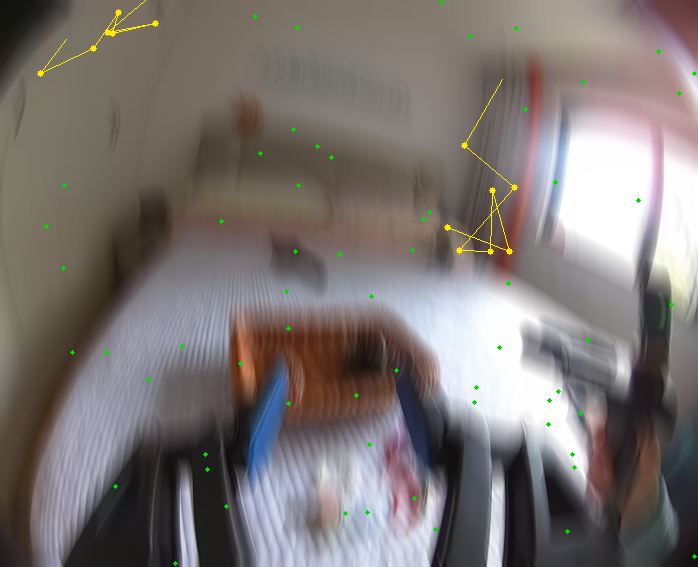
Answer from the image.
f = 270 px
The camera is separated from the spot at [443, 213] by 2250 millimeters.
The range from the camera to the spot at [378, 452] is 293 millimeters.
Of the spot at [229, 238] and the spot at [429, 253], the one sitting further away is the spot at [429, 253].
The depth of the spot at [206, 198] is 1026 millimeters.
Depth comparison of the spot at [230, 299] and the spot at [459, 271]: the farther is the spot at [459, 271].
